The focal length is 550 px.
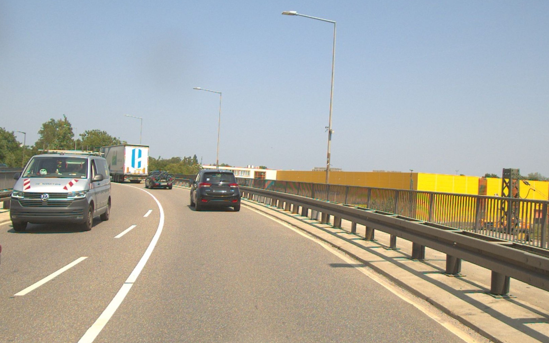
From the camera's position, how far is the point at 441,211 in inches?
576

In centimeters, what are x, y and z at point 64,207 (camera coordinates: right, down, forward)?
(-525, 86, 1356)

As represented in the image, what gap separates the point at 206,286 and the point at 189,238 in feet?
17.8

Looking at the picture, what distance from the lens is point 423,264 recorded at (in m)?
8.57

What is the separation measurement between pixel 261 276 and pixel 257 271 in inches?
19.8

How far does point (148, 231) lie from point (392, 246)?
6.47m

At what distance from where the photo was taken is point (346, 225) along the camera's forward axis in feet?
48.9

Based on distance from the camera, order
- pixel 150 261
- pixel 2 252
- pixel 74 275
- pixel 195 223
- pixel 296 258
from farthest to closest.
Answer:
pixel 195 223 → pixel 296 258 → pixel 150 261 → pixel 74 275 → pixel 2 252

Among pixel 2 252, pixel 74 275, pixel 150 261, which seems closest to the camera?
pixel 2 252

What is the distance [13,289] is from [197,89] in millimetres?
44359

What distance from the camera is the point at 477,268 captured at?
323 inches

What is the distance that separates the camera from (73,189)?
1397cm

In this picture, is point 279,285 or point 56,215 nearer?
point 279,285

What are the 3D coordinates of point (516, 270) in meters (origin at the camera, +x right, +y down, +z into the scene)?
(2.52, 0.98, 5.73)

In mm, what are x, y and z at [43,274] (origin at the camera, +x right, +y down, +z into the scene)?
(-3243, 1385, 7599)

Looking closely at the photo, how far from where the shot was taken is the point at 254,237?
12535 mm

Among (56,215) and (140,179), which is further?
(140,179)

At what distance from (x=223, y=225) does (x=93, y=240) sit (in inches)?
180

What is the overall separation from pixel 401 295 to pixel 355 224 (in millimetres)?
6498

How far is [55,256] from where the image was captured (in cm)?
924

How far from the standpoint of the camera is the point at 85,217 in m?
13.9

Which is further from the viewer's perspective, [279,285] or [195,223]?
[195,223]

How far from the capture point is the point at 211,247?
1081cm
